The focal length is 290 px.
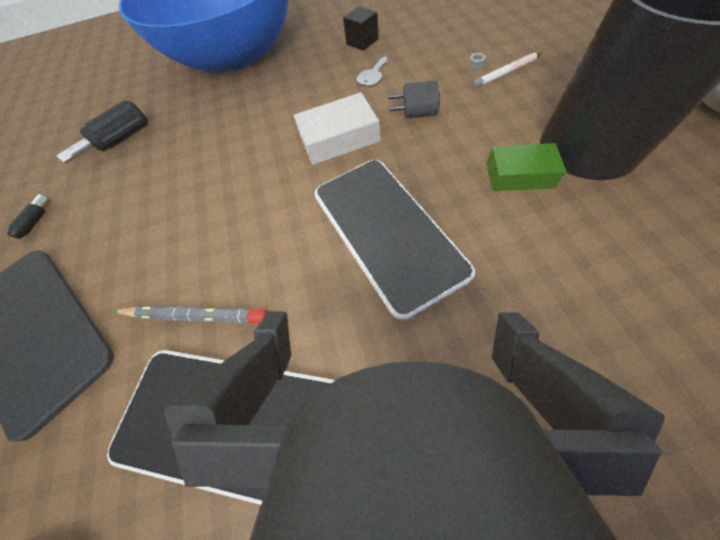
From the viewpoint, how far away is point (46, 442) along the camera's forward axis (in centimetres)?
19.4

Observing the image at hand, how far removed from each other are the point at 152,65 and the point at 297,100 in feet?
0.802

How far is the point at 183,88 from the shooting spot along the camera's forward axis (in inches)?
14.51

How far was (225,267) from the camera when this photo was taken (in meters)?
0.241

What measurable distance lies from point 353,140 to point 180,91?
0.260 metres

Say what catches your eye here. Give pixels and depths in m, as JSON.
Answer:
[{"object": "block", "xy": [524, 167], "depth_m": 0.233}, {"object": "key", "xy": [371, 75], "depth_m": 0.334}, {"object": "pencil", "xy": [196, 314], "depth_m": 0.213}, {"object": "mug", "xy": [636, 84], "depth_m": 0.180}, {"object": "phone", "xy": [394, 240], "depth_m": 0.227}, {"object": "charger", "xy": [419, 99], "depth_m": 0.279}]

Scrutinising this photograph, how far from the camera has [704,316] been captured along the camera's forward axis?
0.187m

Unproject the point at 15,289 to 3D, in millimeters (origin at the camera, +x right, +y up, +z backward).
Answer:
(-290, -17, -243)

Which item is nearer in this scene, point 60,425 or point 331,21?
point 60,425

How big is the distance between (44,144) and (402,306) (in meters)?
0.466

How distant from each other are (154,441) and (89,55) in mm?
572

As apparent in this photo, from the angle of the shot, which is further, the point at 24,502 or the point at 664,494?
the point at 24,502

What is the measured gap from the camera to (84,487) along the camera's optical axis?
179 millimetres

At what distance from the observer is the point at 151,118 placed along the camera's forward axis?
0.346m

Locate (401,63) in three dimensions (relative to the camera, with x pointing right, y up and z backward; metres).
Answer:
(0.049, 0.246, -0.344)

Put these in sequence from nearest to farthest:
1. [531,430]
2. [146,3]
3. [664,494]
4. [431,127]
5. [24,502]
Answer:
[531,430]
[664,494]
[24,502]
[431,127]
[146,3]

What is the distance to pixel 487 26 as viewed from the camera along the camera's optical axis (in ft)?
1.183

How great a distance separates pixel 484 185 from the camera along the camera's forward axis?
0.826 ft
